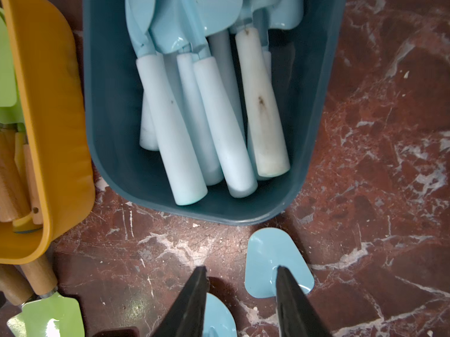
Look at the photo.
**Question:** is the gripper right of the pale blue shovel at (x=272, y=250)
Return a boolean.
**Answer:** False

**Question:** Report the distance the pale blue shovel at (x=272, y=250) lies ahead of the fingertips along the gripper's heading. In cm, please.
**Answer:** About 8.3 centimeters.

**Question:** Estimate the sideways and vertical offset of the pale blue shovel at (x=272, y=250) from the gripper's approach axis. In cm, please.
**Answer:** Right 3.2 centimeters, down 8.1 centimeters.

